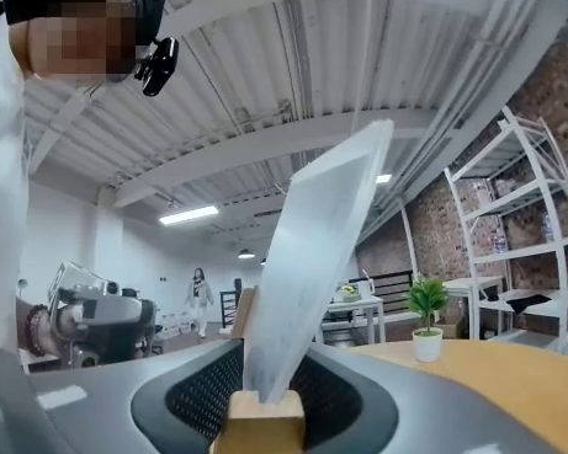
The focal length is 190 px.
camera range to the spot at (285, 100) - 2.01 metres.
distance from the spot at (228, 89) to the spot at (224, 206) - 2.94 metres.
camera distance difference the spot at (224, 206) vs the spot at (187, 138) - 2.09 metres.
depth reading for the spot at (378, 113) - 2.15 metres.
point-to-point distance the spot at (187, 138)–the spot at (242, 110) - 0.87 metres.
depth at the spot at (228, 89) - 1.75 metres.
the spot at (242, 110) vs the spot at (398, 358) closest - The spot at (398, 358).
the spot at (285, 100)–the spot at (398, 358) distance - 2.50 metres.
